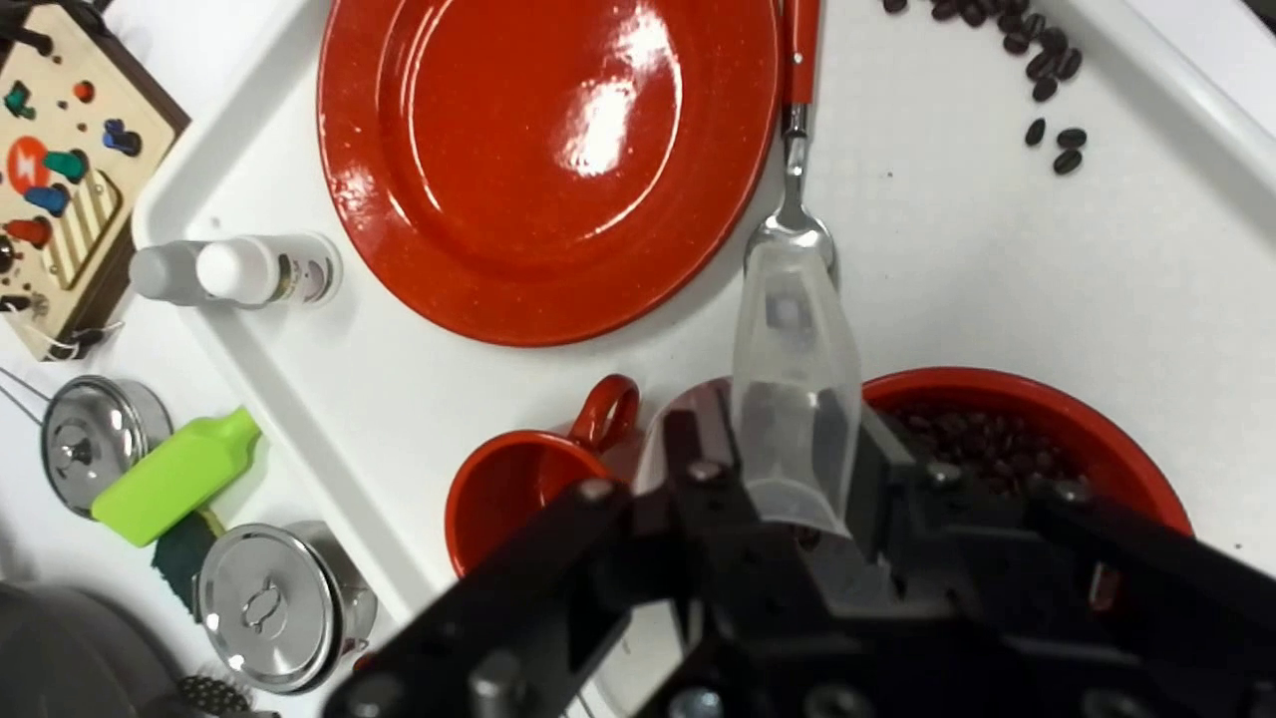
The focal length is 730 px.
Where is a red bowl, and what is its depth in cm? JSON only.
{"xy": [1118, 467], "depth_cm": 27.2}
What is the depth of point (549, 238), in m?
0.39
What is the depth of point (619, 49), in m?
0.37
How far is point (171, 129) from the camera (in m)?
0.44
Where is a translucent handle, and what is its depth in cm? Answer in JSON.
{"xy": [795, 372], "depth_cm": 16.0}
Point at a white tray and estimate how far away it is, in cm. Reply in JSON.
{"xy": [1083, 280], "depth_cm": 32.0}
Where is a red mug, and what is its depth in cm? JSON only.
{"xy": [524, 465], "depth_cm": 36.1}
